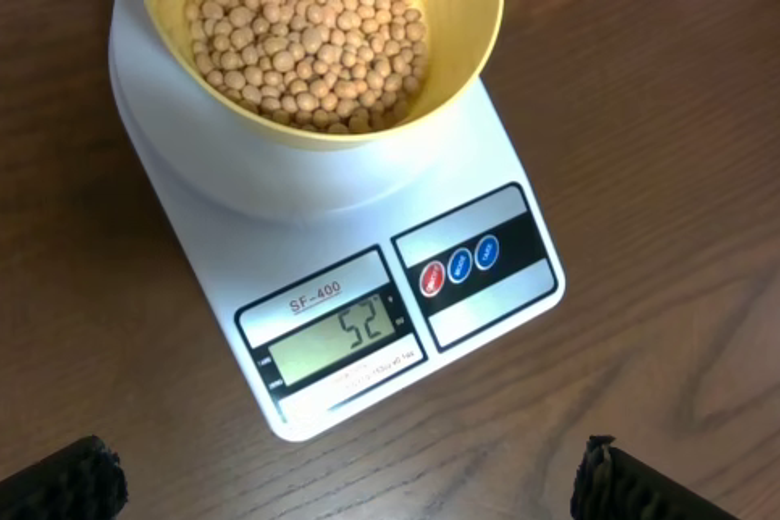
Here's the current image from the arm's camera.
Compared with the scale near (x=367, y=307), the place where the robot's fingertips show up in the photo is lower.
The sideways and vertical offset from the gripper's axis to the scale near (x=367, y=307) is 5 millimeters to the right and 34 millimeters down.
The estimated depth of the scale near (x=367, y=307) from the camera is 226 millimeters.
